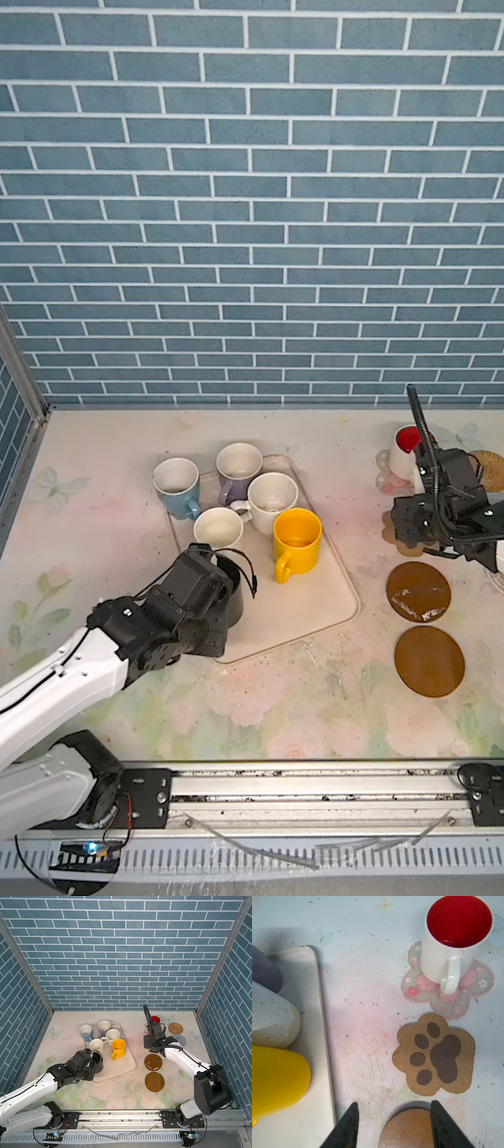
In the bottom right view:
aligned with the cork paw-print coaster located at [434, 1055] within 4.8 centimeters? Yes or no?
no

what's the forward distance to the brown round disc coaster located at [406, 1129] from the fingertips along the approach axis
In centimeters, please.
5.4 centimeters

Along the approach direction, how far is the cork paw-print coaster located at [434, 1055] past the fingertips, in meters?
0.119 meters

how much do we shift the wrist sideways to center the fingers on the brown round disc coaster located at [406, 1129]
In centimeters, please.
right: 1.9 centimeters

